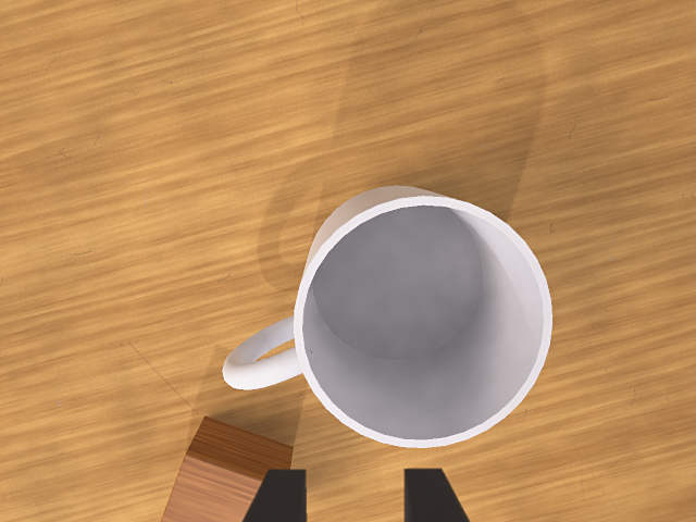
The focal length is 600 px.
- Estimate the camera's range to point x=542, y=137.
- Approximately 28 cm.
- what is distance between the block at x=223, y=473 and the mug at x=410, y=320
- It's about 11 cm.
- Checking: how far is point x=672, y=424 from my camera right now?
- Depth: 31 cm.
- Does point x=85, y=185 lie beyond 64 cm of the camera? (yes/no)
- No.
